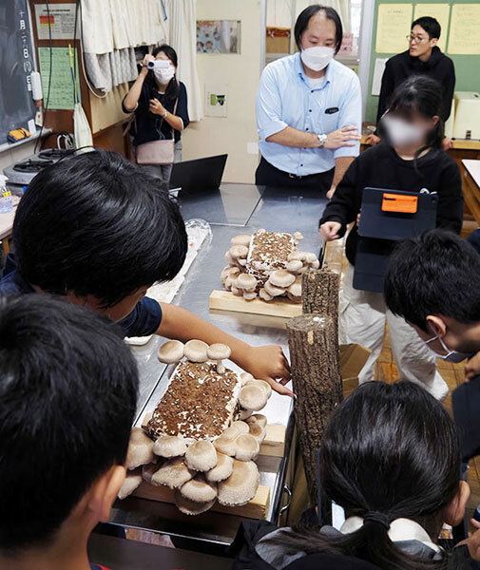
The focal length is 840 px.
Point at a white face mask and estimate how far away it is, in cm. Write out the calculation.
Location: (449, 353)
Edges: (424, 340), (465, 359)
Span in the image = √((465 − 424)² + (359 − 340)²) = 45 px
Real span ≈ 12.7 cm
Distance from the camera = focal length × real span ÷ span in the image = 840 × 12.7 ÷ 45 = 237.1 cm
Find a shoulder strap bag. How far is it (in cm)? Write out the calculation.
Location: (158, 149)
Edges: (146, 163), (178, 97)
Span in the image = √((178 − 146)² + (163 − 97)²) = 73 px
Real span ≈ 39.7 cm
Distance from the camera = focal length × real span ÷ span in the image = 840 × 39.7 ÷ 73 = 456.8 cm
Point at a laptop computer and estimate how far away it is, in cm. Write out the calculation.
Location: (388, 230)
Edges: (354, 287), (412, 192)
Span in the image = √((412 − 354)² + (287 − 192)²) = 111 px
Real span ≈ 38.2 cm
Distance from the camera = focal length × real span ÷ span in the image = 840 × 38.2 ÷ 111 = 289.1 cm
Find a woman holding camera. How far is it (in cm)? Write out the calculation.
Location: (158, 112)
Edges: (158, 47), (158, 177)
Span in the image = 177 − 47 = 130 px
Real span ≈ 69.2 cm
Distance from the camera = focal length × real span ÷ span in the image = 840 × 69.2 ÷ 130 = 447.1 cm
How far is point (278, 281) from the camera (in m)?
2.632
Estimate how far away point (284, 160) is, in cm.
364.2
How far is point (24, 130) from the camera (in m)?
4.128
